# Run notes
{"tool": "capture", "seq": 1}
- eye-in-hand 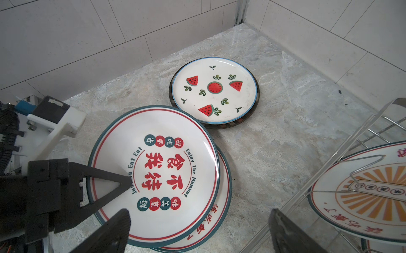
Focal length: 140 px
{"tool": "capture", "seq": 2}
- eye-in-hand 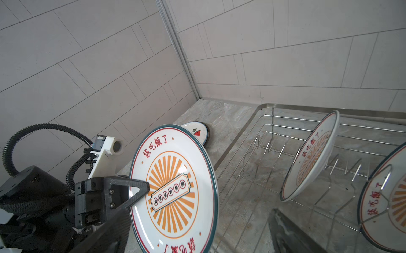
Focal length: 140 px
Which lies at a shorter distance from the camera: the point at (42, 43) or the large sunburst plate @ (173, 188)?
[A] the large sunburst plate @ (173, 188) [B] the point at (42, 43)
A

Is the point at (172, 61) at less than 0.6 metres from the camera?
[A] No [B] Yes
A

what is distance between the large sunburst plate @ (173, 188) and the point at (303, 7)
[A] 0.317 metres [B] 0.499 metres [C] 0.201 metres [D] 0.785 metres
B

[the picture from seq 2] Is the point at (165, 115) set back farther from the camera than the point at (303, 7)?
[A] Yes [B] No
A

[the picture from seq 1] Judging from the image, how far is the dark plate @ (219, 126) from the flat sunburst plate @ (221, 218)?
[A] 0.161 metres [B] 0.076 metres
A

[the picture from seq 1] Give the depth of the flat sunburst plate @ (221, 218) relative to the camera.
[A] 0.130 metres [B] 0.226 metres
B

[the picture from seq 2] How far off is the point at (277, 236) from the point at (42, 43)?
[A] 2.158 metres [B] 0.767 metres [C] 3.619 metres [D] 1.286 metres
B

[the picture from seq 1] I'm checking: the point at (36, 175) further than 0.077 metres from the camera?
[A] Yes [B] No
A

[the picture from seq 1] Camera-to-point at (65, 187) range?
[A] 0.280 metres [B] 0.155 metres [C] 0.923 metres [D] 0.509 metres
B

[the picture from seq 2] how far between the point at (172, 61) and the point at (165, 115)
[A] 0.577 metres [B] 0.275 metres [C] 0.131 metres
B

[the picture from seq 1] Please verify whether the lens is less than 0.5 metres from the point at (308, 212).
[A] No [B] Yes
B

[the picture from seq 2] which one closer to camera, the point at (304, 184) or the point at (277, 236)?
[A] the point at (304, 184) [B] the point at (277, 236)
B

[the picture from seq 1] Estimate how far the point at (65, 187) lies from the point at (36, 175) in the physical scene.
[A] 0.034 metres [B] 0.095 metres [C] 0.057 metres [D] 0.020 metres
A

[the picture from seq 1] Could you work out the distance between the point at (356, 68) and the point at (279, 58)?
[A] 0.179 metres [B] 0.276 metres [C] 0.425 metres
A

